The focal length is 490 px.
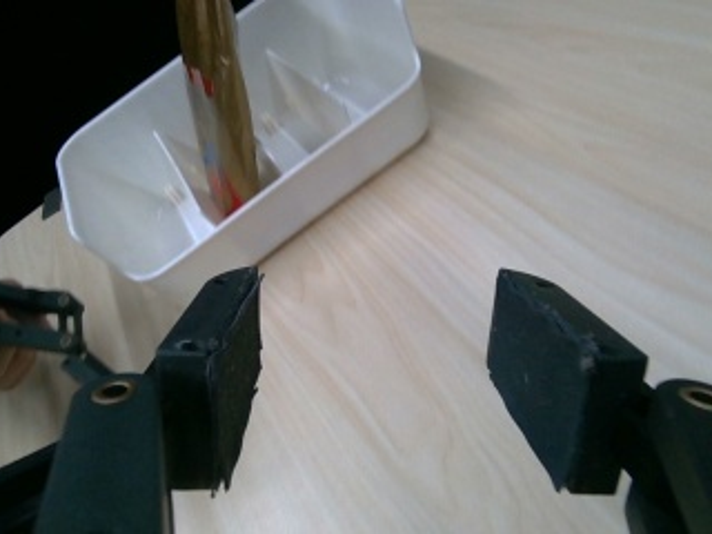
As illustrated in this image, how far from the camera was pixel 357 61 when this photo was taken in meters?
0.39

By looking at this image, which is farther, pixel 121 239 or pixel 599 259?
pixel 121 239

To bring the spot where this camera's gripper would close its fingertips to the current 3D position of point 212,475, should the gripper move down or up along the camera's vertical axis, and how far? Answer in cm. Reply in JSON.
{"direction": "down", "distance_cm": 2.5}

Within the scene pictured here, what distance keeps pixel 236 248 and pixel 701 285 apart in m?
0.24

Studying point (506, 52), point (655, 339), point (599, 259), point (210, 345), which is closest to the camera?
point (210, 345)

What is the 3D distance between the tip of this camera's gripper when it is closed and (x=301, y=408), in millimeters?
160

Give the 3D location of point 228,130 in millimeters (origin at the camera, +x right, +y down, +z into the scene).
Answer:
(-75, -80, 280)

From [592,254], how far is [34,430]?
0.36 metres

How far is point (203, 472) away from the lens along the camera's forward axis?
0.238 ft

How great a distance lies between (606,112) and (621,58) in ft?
0.16

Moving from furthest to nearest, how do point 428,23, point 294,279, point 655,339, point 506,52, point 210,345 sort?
point 428,23, point 506,52, point 294,279, point 655,339, point 210,345

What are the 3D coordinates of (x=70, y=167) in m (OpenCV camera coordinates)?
(-0.202, -0.070, 0.329)

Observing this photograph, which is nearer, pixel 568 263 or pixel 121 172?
pixel 568 263

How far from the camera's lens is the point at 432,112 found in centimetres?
35.4

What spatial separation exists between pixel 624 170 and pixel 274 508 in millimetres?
252

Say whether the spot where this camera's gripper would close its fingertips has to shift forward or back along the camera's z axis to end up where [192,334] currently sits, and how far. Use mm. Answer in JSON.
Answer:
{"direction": "back", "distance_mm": 40}

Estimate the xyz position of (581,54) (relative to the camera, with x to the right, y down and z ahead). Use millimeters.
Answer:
(151, -143, 332)

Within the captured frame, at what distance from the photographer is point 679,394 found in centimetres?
6.9

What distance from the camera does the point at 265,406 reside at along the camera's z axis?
0.26 m

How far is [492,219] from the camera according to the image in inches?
11.04

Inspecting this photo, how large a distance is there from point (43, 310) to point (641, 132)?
341mm

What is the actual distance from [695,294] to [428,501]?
14.7 cm

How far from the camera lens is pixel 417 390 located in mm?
238

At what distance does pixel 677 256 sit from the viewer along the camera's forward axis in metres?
0.23

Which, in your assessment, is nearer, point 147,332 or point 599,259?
point 599,259

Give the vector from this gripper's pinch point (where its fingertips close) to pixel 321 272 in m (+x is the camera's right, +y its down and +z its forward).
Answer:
(-0.024, -0.003, 0.191)

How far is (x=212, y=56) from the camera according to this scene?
0.26m
